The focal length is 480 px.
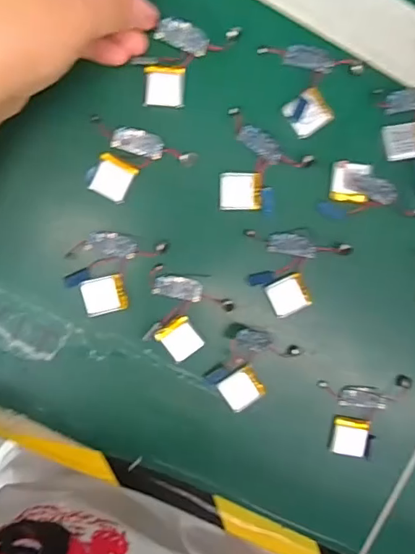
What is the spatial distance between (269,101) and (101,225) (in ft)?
0.41

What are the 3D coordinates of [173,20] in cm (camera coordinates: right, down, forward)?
(-2.0, -14.6, 28.3)

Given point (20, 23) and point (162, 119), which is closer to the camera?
point (20, 23)

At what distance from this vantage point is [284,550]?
1.017ft

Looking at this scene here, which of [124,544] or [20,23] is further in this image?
[124,544]

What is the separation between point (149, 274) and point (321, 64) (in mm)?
163

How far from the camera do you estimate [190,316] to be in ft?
0.97

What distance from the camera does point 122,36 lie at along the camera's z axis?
275mm

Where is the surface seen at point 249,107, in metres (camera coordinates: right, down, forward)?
(0.025, -0.100, 0.293)

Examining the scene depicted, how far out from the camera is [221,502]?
0.997 feet

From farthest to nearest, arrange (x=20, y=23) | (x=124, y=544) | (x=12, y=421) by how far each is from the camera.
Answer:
(x=12, y=421)
(x=124, y=544)
(x=20, y=23)

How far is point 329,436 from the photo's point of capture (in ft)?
1.02

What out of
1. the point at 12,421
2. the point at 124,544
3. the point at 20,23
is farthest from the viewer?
the point at 12,421

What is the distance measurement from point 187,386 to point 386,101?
21.4cm

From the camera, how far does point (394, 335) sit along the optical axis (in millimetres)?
318

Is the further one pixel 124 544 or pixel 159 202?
pixel 159 202

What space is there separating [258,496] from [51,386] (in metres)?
0.15

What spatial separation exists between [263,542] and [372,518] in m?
0.07

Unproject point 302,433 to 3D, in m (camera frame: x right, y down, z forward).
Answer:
(0.062, 0.102, 0.311)

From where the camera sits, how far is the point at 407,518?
0.32m

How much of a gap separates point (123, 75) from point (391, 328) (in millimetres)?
229

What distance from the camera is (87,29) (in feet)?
0.78

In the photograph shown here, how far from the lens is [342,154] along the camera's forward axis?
30.0cm
